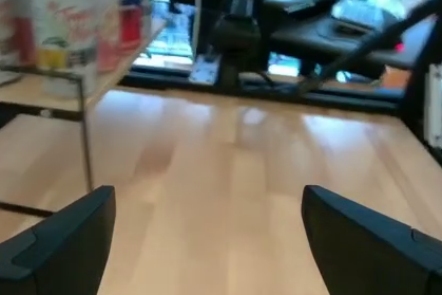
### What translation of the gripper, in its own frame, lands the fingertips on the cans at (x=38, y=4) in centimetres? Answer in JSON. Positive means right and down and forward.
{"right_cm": -12.6, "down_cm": -6.5, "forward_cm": 21.2}

